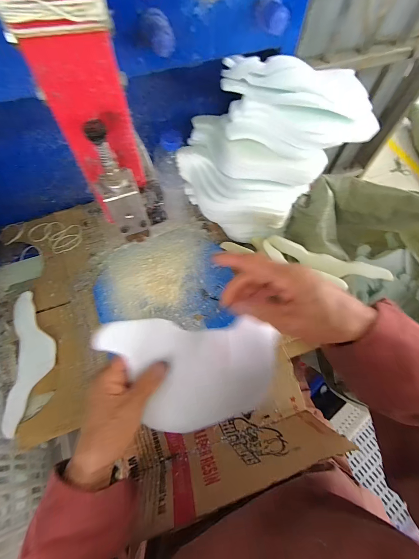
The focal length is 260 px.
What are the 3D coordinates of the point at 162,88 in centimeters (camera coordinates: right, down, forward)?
(-9.2, -37.1, 52.3)

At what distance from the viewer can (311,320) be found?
0.824ft

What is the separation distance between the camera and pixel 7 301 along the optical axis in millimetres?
546

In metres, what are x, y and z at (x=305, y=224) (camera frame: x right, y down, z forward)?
(0.204, -0.116, 0.565)

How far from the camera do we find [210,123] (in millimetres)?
470

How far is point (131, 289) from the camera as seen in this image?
1.807 ft

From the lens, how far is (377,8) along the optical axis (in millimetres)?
586

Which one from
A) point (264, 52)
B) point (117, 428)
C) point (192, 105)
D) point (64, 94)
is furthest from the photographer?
point (192, 105)

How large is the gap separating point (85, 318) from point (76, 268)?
0.125 metres

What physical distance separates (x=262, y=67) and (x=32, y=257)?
57.7 cm

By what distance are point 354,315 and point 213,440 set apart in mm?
361

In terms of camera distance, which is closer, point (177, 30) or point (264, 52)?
point (177, 30)

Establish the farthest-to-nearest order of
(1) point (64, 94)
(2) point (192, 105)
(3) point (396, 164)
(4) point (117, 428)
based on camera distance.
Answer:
1. (3) point (396, 164)
2. (2) point (192, 105)
3. (4) point (117, 428)
4. (1) point (64, 94)

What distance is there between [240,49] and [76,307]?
0.530 meters

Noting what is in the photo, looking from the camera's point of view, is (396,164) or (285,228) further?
(396,164)

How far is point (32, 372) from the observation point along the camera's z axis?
1.519ft

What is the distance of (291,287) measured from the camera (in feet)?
0.816

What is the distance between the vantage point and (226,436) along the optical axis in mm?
466

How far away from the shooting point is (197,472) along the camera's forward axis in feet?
1.302

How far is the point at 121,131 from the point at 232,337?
0.865ft

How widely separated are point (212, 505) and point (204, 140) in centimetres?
60.1

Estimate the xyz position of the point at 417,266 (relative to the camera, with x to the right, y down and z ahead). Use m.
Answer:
(0.653, -0.037, 0.838)

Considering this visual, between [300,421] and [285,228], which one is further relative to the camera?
[285,228]
